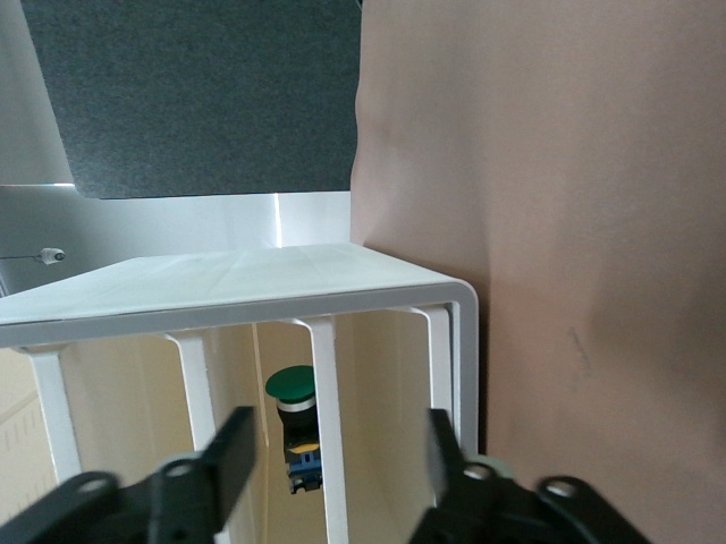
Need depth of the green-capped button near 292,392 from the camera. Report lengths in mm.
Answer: approx. 279 millimeters
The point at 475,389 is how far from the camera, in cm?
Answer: approx. 25.4 centimeters
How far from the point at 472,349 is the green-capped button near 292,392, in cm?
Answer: approx. 11.6 centimeters
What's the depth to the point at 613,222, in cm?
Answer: approx. 14.9 centimeters
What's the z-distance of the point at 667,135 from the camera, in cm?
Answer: approx. 12.6 centimeters
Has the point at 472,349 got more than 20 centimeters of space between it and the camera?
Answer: yes
